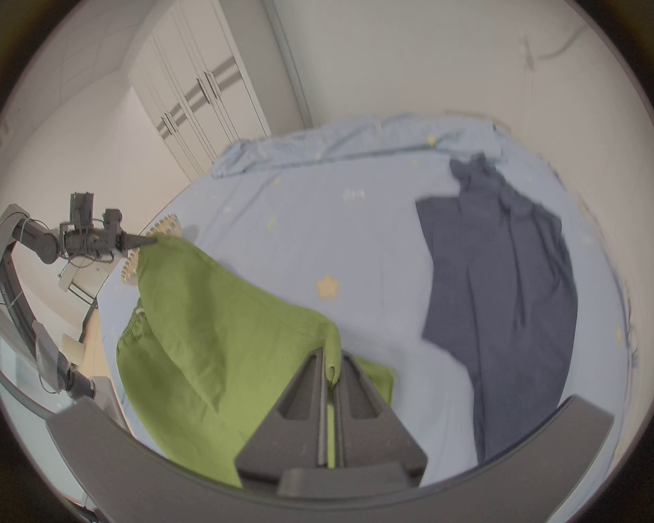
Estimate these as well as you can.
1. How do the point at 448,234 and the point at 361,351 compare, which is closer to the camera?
The point at 361,351.
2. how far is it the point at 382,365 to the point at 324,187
Approx. 0.414 m.
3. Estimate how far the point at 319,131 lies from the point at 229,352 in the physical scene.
Approx. 0.830 m.
